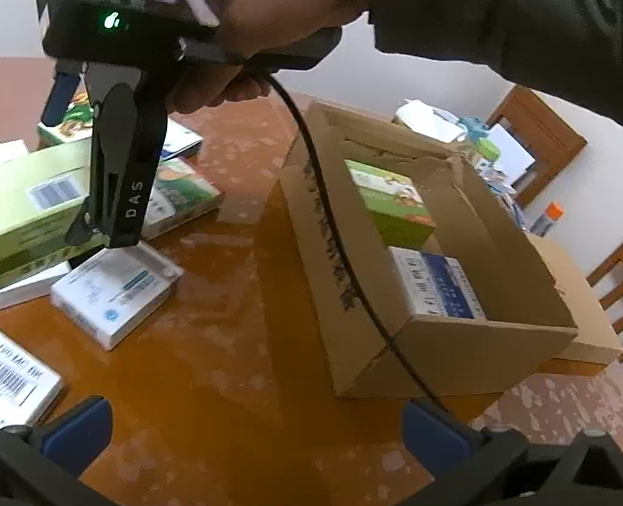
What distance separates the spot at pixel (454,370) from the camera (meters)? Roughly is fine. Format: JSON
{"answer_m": 0.34}
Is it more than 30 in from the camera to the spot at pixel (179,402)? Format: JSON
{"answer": false}
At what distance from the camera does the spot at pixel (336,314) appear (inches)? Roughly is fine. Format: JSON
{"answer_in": 14}
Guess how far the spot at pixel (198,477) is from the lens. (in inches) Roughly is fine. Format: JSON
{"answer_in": 10}
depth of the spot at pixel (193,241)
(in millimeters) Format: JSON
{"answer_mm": 393}
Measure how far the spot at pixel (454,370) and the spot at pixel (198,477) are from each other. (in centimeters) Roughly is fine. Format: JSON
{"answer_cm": 21}
